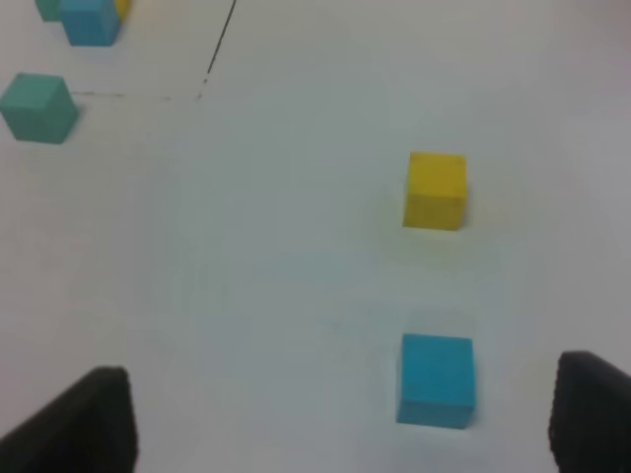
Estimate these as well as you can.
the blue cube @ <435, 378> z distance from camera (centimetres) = 32.4
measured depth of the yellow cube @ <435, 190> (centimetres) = 40.8
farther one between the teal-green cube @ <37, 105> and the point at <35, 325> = teal-green cube @ <37, 105>
